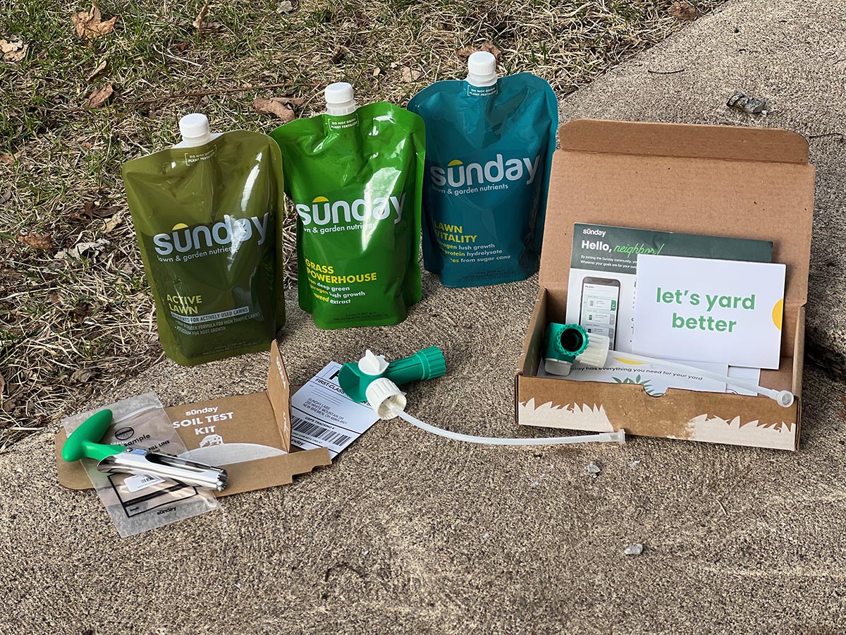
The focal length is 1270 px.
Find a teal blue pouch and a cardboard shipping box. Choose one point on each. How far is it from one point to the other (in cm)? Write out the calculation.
Teal blue pouch: pixel (486, 178), depth ≈ 131.8 cm
Cardboard shipping box: pixel (690, 206), depth ≈ 125.7 cm
Offset in the image plane ≈ 20.3 cm
Depth offset = 131.8 − 125.7 = 6.1 cm
Distance = √(offset in the image plane² + depth offset²) = √(20.3² + 6.1²) = 21.2 cm
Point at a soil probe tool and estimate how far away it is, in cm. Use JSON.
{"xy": [136, 457], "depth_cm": 117.1}
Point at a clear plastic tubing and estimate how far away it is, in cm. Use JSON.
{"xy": [512, 441], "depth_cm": 119.7}
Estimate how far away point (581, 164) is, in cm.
127.5
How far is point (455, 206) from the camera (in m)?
1.334
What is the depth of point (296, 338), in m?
1.355
